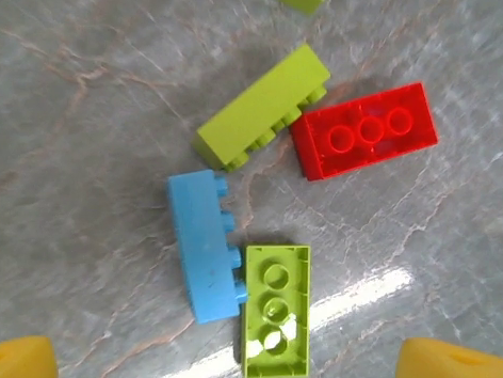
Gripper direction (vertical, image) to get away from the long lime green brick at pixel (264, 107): down.
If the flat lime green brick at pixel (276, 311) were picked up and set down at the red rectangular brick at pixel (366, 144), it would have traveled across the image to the right.
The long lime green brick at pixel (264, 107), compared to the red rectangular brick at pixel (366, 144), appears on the left side in the image.
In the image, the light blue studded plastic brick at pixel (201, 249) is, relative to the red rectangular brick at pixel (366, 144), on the left.
